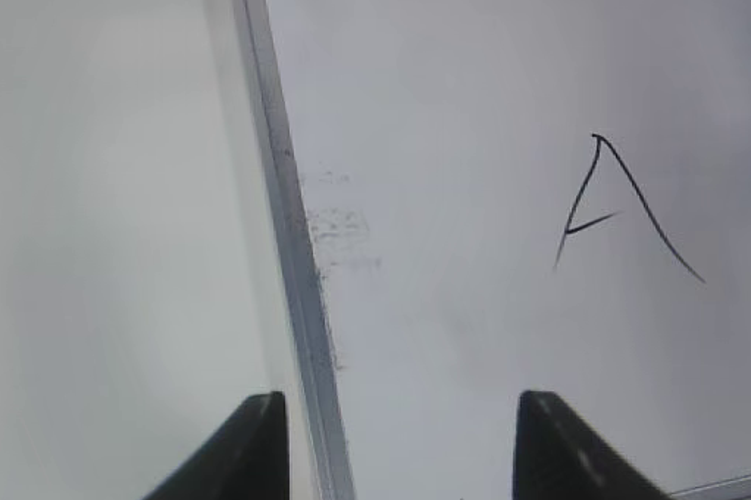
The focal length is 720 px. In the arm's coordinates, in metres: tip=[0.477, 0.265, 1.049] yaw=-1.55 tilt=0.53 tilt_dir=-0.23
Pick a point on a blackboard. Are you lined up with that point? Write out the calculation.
Blackboard: pixel (478, 72)
Spot straight below the gripper: (324, 392)
Error right in the picture ≈ 0.080 m
Error up in the picture ≈ 0.171 m
Picture right, in the arm's axes = (cos(yaw), sin(yaw)) = (cos(-1.55), sin(-1.55)) = (0.021, -1.000)
Picture up, in the arm's axes = (-sin(yaw), cos(yaw)) = (1.000, 0.021)
Move = error right × picture right + error up × picture up = 0.080 × (0.021, -1.000) + 0.171 × (1.000, 0.021) = (0.173, -0.076) m
Target = tip + move = (0.477, 0.265) + (0.173, -0.076) = (0.650, 0.189) m
Length of the move = √(0.173² + (-0.076)²) = 0.189 m
Lined up (within 0.02 m)? 0.189 ≥ 0.02, so no
